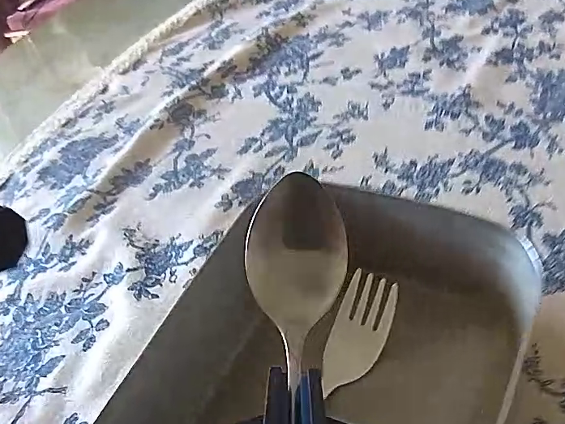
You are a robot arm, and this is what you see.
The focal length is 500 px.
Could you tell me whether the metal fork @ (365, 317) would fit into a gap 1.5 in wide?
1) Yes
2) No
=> 1
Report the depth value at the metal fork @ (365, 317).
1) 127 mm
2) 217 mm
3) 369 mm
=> 2
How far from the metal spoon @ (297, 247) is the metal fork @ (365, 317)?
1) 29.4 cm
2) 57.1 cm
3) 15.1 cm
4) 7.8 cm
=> 4
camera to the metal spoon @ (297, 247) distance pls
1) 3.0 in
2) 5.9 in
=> 2
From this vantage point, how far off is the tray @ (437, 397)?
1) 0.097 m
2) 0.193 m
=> 2
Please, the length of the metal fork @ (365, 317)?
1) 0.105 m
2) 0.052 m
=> 2
